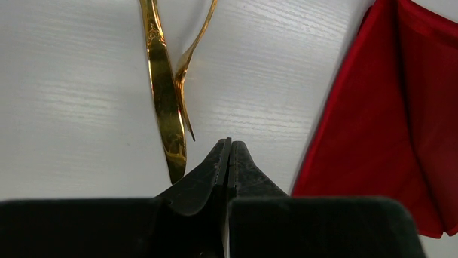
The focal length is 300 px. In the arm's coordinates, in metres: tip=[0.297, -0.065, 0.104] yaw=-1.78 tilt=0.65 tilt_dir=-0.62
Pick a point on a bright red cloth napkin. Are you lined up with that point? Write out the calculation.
Bright red cloth napkin: at (399, 134)
Going straight down, the gripper lands at: (201, 99)
Gap right in the picture ≈ 0.207 m
Gap up in the picture ≈ -0.055 m
Picture right, in the arm's axes = (cos(yaw), sin(yaw)) = (cos(-1.78), sin(-1.78)) = (-0.208, -0.978)
Picture up, in the arm's axes = (-sin(yaw), cos(yaw)) = (0.978, -0.208)
Move = gap right × picture right + gap up × picture up = 0.207 × (-0.208, -0.978) + (-0.055) × (0.978, -0.208) = (-0.097, -0.191) m
Target = tip + move = (0.297, -0.065) + (-0.097, -0.191) = (0.200, -0.256) m
Length of the move = √((-0.097)² + (-0.191)²) = 0.214 m
Lined up (within 0.02 m)? 0.214 ≥ 0.02, so no
